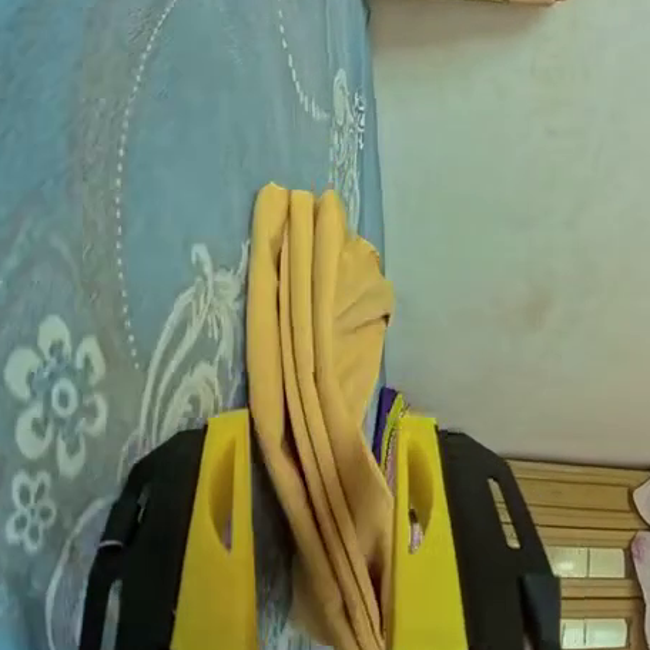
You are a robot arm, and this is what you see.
[request] I want to know how far pixel <409, 268> is from the camera. (in m) Roughly is fine.
[reply] About 1.6 metres
[request] Estimate the distance from the camera to pixel <543, 489>. (in m) Roughly is fine.
[reply] About 2.4 metres
[request] Depth to pixel <281, 141>, please. (in m) Roughly is fine.
[reply] About 0.4 metres
